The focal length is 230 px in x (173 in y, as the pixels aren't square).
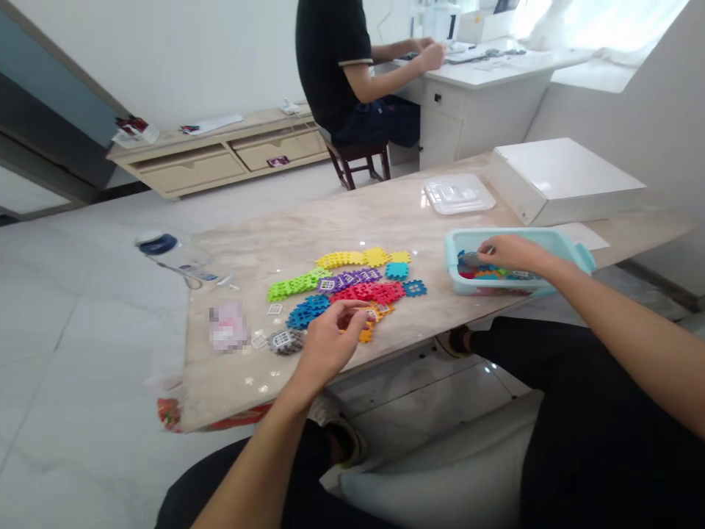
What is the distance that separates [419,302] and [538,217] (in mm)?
432

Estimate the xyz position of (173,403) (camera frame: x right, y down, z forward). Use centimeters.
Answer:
(-46.8, 48.7, 69.6)

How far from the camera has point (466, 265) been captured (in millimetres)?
521

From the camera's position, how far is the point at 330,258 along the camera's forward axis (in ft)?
2.106

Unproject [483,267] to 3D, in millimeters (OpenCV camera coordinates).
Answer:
(310, 11, 514)

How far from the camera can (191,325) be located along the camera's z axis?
2.018 feet

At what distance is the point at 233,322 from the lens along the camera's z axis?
596 millimetres

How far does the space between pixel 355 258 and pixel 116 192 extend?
9.052 ft

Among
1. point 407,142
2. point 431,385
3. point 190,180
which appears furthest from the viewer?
point 190,180

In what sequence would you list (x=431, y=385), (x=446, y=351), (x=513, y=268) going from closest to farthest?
(x=513, y=268) → (x=446, y=351) → (x=431, y=385)

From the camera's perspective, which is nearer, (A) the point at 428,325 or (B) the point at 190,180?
(A) the point at 428,325

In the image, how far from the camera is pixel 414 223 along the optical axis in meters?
0.691

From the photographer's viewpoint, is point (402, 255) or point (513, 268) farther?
point (402, 255)

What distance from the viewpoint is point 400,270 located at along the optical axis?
566mm

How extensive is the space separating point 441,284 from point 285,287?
1.256ft

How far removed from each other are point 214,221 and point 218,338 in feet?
4.891

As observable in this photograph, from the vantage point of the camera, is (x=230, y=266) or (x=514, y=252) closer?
(x=514, y=252)

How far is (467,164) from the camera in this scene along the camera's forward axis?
0.854 metres

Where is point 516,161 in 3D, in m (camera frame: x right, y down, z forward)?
(0.469, -0.390, 0.599)

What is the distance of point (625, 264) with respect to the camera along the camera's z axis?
35.50 inches

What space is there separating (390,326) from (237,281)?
44.6cm

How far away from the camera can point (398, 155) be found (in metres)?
1.784

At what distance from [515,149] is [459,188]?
0.203 meters
